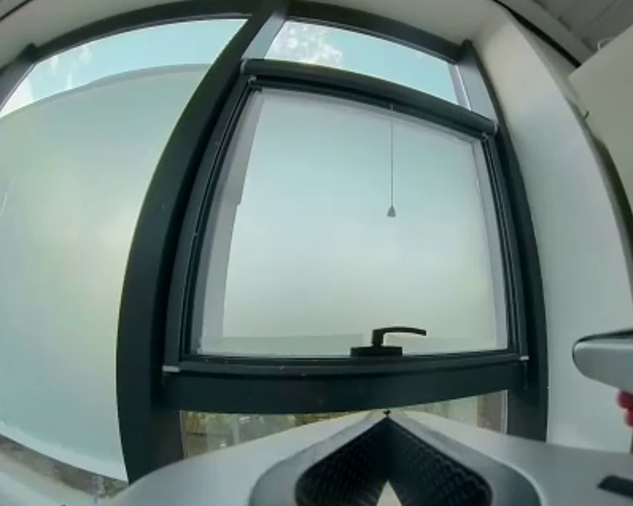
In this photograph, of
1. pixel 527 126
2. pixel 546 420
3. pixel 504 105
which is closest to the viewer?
pixel 546 420

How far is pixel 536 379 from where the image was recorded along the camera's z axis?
0.387 metres

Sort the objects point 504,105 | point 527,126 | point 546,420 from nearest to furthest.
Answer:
point 546,420 < point 527,126 < point 504,105

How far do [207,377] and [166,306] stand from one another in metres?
0.152

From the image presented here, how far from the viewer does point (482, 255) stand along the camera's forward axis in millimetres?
612

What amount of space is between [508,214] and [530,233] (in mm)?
89

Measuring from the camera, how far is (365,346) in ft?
1.645

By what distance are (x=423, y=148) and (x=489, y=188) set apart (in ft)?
0.827

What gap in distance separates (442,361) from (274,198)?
0.554 metres

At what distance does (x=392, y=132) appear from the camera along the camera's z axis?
73.7 centimetres

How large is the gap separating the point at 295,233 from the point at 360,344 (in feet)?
0.983

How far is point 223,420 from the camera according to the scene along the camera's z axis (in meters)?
0.449

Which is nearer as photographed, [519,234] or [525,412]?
[525,412]

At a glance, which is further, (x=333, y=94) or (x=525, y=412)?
(x=333, y=94)

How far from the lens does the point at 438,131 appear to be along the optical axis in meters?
0.756

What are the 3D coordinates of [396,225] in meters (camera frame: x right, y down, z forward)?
(0.208, -0.079, 0.617)

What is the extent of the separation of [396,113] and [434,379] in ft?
2.502

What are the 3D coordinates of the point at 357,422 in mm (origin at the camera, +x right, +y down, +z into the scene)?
(14, 71, 85)

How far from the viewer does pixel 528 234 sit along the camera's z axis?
0.521m

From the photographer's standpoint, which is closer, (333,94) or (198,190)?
(198,190)

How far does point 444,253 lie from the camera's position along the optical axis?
0.600 m

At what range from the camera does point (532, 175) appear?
1.815 feet

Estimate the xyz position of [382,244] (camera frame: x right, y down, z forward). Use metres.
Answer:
(0.163, -0.025, 0.593)
